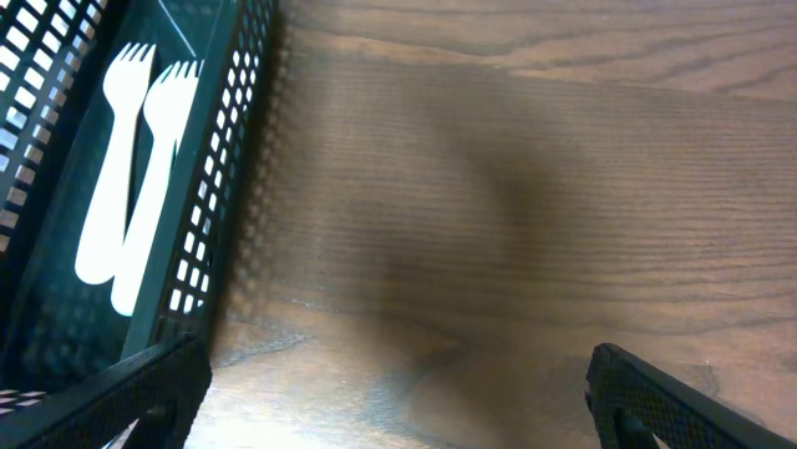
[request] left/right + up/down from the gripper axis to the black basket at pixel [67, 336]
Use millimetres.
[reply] 166 millimetres to the left; 65 millimetres down
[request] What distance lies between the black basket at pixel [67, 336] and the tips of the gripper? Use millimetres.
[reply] About 199 millimetres
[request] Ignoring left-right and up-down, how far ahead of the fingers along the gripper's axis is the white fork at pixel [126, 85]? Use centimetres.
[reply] About 18.8 centimetres
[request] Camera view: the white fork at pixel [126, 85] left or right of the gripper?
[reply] Left
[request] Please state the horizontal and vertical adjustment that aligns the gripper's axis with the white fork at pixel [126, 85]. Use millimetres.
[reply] 167 millimetres to the left; 46 millimetres up
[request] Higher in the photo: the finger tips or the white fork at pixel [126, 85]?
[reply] The white fork at pixel [126, 85]
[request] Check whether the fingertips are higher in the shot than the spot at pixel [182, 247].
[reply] No
